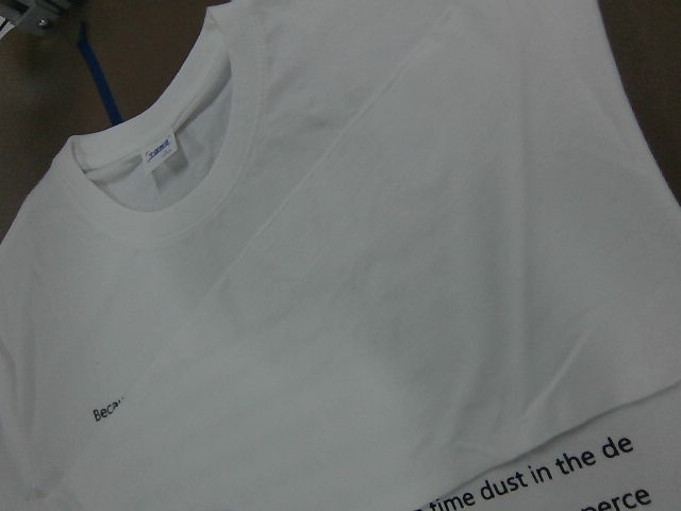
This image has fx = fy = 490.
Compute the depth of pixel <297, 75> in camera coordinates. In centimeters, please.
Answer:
31.1cm.
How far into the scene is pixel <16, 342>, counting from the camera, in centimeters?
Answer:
39.8cm.
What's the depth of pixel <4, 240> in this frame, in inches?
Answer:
16.1in.
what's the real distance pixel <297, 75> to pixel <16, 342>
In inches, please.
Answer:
12.3in.
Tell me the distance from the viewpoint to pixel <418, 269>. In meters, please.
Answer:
0.274m.
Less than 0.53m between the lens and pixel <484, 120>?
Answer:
Yes.
